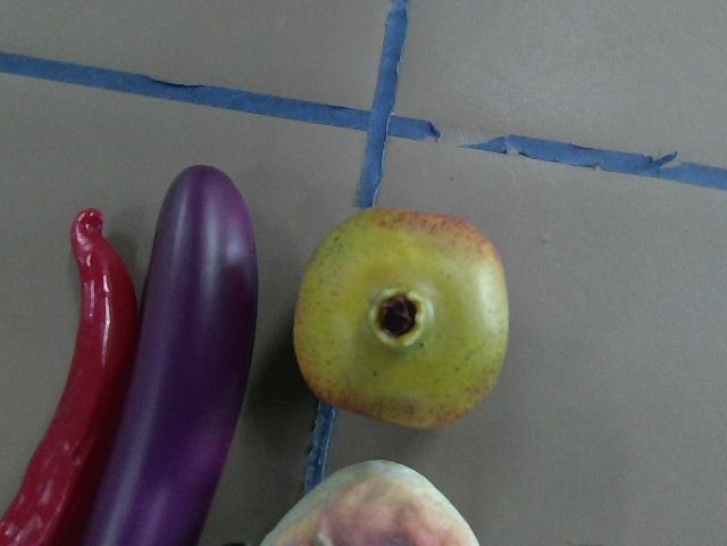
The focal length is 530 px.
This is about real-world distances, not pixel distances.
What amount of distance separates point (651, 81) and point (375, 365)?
20.1 centimetres

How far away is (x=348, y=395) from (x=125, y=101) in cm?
18.0

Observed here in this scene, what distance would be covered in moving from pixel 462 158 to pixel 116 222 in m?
0.160

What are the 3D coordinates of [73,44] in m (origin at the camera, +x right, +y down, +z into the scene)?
(-0.140, -0.109, 0.252)

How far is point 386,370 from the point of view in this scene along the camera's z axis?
0.504 feet

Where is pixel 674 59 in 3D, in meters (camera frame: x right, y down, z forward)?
(0.148, -0.101, 0.250)

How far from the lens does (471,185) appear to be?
9.42 inches

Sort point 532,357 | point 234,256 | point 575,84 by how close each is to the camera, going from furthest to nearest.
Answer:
point 575,84
point 532,357
point 234,256

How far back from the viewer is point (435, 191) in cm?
23.9

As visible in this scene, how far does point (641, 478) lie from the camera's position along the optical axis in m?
0.217

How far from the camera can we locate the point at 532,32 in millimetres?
252

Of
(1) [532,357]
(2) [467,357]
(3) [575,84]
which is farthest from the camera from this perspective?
(3) [575,84]

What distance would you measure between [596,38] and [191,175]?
200 mm

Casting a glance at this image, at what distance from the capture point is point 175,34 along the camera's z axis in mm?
253

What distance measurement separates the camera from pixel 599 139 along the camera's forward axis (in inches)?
9.56

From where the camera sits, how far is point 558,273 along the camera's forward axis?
0.762 feet

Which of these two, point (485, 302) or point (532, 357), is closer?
point (485, 302)

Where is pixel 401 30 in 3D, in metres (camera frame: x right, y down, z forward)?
(0.018, -0.116, 0.253)

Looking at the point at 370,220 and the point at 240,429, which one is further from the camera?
the point at 240,429

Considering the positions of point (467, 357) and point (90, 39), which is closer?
point (467, 357)

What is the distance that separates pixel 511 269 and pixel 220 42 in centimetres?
17.4

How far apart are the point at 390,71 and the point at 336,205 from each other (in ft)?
0.231

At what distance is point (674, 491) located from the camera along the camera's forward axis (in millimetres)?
216
